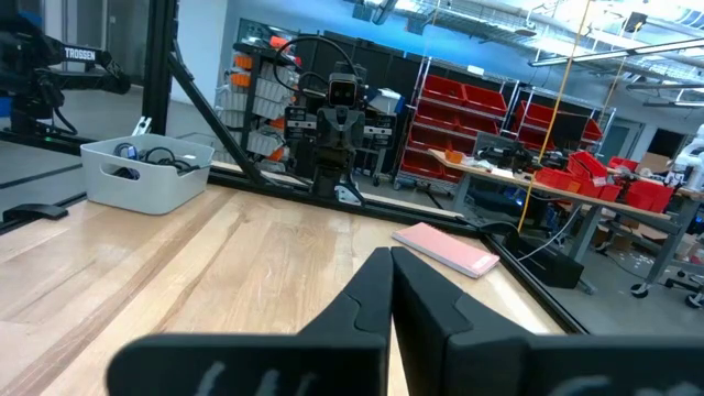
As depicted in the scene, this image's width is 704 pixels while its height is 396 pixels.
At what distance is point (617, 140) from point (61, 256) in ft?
20.41

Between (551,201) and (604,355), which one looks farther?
(551,201)

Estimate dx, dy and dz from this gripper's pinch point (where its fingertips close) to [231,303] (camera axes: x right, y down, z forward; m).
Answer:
(-0.142, 0.094, 0.275)

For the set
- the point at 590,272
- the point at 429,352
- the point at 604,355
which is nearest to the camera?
the point at 604,355

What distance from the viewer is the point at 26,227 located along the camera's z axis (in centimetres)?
42.9

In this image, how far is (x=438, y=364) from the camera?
2.42 inches

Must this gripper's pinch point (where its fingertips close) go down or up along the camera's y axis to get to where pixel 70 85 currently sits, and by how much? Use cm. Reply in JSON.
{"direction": "up", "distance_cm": 23.0}

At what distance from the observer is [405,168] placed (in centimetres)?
468.9

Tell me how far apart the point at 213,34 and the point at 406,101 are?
2809 mm

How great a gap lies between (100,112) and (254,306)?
175.35 inches

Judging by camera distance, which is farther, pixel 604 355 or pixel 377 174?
pixel 377 174

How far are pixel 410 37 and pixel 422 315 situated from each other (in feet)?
17.58

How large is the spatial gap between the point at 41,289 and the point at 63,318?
5.4cm

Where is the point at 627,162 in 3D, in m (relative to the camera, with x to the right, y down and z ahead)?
(2.676, -0.360, 3.425)

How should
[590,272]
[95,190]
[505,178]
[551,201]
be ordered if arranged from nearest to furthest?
[95,190] < [505,178] < [590,272] < [551,201]

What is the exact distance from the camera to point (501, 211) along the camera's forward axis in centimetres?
335.3

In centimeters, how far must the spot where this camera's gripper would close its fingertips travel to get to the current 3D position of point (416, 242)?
55.9

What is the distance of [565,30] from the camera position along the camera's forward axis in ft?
14.65

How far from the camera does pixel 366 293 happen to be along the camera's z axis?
0.07 metres

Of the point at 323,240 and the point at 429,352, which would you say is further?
the point at 323,240

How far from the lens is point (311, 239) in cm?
58.9

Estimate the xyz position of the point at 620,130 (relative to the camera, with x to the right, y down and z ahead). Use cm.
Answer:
(378.9, -97.2, 496.9)

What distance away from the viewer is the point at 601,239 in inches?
154.14

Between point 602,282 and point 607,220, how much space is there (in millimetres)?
892

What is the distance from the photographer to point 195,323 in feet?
1.12

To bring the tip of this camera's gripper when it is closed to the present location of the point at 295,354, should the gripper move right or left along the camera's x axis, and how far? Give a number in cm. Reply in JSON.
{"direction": "left", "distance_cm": 1.6}

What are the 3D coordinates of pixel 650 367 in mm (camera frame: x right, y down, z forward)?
(30, 17, 35)
